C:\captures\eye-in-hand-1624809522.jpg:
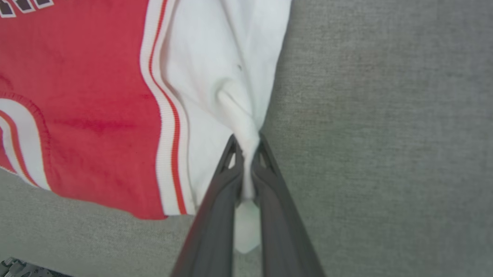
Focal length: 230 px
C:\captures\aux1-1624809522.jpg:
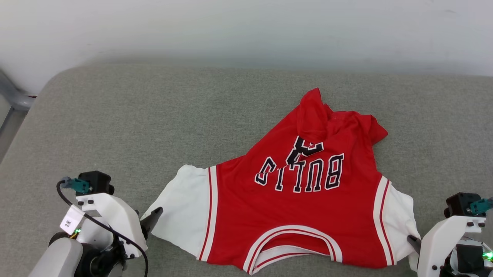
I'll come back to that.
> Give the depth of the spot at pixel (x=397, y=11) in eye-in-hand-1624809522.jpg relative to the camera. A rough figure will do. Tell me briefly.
110 mm or so.
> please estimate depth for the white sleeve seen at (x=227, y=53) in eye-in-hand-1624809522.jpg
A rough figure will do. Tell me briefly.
Maybe 104 mm.
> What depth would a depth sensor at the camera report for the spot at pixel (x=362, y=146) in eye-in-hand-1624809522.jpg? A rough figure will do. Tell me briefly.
It's 119 mm away.
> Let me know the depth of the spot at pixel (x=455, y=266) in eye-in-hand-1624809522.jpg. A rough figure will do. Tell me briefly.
About 122 mm.
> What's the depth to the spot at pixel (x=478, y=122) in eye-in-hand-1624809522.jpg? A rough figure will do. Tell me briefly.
The spot at pixel (x=478, y=122) in eye-in-hand-1624809522.jpg sits about 110 mm away.
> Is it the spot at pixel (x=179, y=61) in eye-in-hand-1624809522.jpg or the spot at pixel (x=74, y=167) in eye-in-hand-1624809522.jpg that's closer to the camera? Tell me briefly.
Looks like the spot at pixel (x=179, y=61) in eye-in-hand-1624809522.jpg.
